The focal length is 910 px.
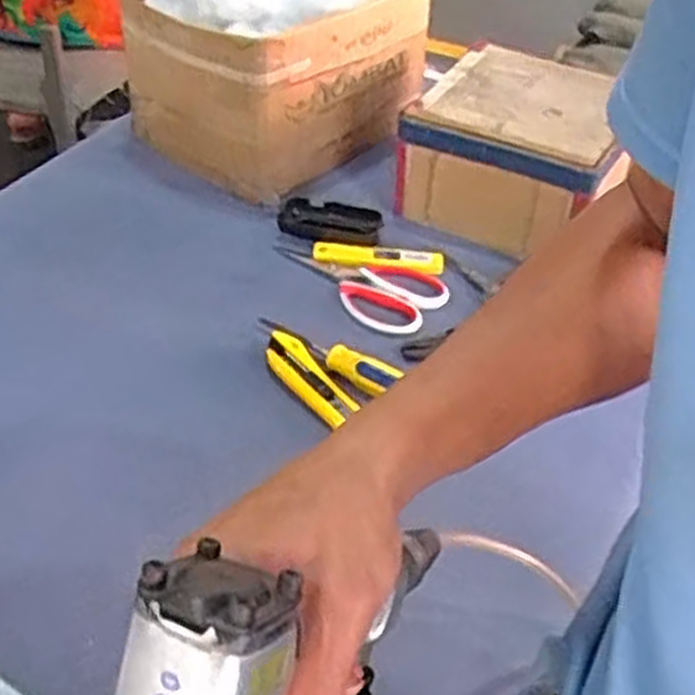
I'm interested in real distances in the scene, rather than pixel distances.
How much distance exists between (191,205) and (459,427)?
0.722m

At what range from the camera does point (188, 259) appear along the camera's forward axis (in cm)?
96.3

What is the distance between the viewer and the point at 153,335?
0.864 meters

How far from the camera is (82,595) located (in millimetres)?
648

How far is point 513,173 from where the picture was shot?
3.015 ft

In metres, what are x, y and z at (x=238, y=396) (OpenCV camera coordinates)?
(-0.097, 0.043, 0.808)

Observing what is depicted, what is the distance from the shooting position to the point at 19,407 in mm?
788

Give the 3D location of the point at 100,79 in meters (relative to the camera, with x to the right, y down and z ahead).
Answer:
(-0.563, -0.610, 2.034)

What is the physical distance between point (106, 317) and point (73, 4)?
4.284ft

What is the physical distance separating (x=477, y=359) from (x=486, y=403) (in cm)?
1.9

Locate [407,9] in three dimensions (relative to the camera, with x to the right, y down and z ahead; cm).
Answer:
(6.9, -38.6, 102.8)

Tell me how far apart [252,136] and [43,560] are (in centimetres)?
52.3

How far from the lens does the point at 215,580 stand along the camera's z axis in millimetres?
287

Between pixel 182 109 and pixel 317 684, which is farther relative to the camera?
pixel 182 109

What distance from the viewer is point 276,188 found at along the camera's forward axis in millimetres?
1034

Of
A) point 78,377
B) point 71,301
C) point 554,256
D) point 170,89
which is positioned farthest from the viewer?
point 170,89

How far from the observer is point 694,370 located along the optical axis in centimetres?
31.2

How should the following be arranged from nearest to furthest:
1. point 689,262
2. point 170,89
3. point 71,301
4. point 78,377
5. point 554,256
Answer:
point 689,262 < point 554,256 < point 78,377 < point 71,301 < point 170,89

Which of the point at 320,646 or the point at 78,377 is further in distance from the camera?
the point at 78,377

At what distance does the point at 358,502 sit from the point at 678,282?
13.6 cm

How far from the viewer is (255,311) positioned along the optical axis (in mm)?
880

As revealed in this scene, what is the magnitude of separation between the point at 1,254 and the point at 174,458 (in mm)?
366

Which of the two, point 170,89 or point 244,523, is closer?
point 244,523
